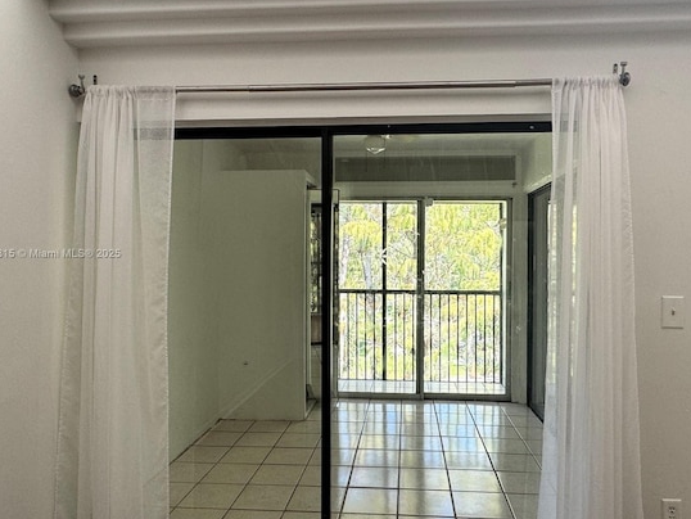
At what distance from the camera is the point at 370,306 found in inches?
82.9

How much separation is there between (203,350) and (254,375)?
0.29m

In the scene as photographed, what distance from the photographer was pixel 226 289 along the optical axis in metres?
2.20

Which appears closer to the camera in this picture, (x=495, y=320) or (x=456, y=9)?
(x=456, y=9)

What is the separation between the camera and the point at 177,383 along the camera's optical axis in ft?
7.38

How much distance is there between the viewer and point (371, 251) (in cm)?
209

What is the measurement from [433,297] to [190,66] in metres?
1.51

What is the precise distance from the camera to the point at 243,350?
2.22 metres

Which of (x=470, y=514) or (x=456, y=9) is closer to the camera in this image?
(x=456, y=9)

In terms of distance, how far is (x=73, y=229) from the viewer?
1.95 m

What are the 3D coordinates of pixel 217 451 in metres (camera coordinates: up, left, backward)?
(-0.97, 0.64, -2.28)

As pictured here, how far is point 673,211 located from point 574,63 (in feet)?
2.42

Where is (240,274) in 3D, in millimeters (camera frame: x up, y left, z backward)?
(-72, 511, -2188)

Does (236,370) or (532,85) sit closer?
(532,85)

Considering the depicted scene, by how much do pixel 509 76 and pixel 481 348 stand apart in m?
1.22

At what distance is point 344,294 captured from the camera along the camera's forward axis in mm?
2103

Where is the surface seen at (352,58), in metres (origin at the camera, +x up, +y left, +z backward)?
(0.86, -0.03, -1.88)

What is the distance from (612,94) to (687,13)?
0.42 metres

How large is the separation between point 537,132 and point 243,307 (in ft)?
5.25

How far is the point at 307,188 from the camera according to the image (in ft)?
6.87

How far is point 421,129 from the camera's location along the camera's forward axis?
6.42 feet
